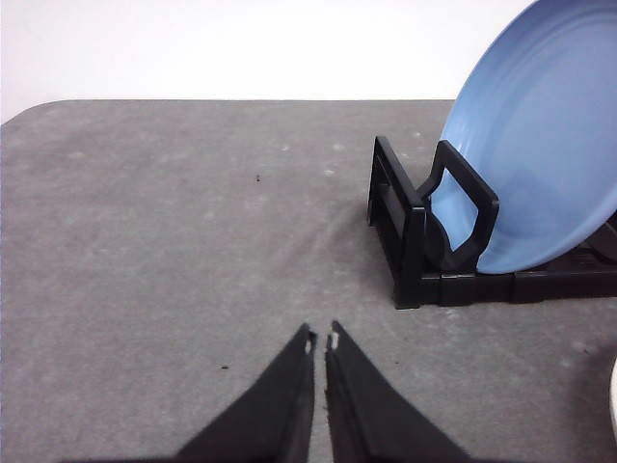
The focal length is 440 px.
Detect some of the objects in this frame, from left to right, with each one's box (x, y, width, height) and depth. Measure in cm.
- black dish rack: [367, 136, 250, 173], 30.7 cm
- blue plate: [432, 0, 185, 274], 32.2 cm

